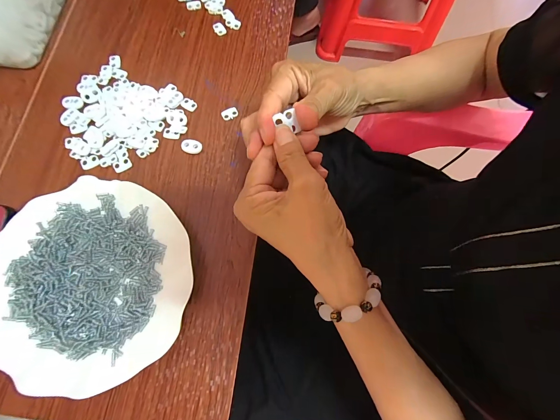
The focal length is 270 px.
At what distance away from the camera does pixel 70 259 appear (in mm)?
263

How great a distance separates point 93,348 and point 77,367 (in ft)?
0.059

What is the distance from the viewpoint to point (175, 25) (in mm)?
354

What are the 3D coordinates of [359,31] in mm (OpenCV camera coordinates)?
(250, -559, 854)

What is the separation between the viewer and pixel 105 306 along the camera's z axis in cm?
25.7

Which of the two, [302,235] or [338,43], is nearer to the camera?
[302,235]

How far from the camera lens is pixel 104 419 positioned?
0.784ft

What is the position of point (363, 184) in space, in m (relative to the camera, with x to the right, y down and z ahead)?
(0.126, -0.040, 0.415)

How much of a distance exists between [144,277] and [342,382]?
291mm

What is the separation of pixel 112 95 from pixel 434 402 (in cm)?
42.9

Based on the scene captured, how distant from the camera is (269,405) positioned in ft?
1.102

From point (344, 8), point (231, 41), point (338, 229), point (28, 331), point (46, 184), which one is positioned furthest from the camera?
point (344, 8)

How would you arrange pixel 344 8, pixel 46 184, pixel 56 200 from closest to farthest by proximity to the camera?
pixel 56 200 < pixel 46 184 < pixel 344 8

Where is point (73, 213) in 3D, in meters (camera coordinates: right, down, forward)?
(-0.206, 0.003, 0.272)

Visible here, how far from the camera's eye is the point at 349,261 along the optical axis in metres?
0.184

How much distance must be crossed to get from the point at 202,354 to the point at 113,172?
0.700 ft

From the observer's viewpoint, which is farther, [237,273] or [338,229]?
[237,273]

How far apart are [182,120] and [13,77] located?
21.7cm

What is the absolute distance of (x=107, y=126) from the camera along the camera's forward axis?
308 mm

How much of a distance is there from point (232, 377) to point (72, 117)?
329mm

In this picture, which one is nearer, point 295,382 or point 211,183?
point 211,183

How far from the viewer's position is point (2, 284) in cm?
25.0

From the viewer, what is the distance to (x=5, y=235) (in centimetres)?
25.9
